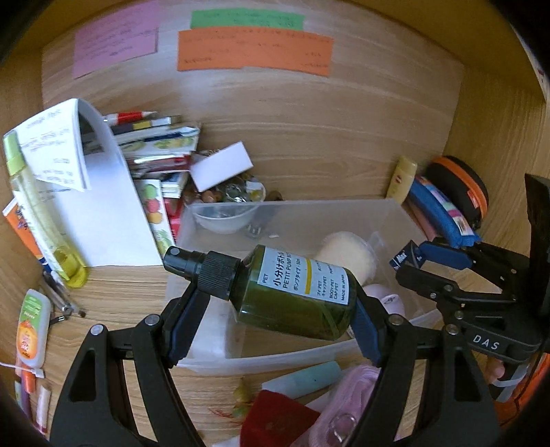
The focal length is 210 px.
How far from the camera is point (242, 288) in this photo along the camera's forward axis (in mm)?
87

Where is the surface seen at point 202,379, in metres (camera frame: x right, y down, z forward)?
(-0.066, 0.141, 0.144)

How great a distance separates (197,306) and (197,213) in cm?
14.9

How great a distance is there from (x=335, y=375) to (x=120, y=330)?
0.558 ft

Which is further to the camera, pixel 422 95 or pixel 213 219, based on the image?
pixel 422 95

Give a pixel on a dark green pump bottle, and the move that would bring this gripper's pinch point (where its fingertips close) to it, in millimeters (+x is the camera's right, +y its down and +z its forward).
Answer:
(295, 292), offset (9, -5, -45)

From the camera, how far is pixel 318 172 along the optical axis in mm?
345

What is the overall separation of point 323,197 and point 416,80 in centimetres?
29.3

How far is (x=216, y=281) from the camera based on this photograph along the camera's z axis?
9.0 centimetres

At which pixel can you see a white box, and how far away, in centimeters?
(221, 165), 23.1 centimeters

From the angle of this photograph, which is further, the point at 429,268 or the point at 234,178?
the point at 234,178

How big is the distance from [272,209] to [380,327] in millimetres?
177

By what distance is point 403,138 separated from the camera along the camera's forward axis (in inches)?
12.81

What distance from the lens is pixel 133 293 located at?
0.199m

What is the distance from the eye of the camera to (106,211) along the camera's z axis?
0.570 ft

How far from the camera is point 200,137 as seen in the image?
0.883ft

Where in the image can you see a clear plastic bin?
[395, 213]

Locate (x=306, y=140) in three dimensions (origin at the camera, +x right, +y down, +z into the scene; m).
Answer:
(0.046, -0.127, 0.305)

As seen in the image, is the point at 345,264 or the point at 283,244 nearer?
the point at 345,264

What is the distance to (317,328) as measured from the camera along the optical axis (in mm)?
89
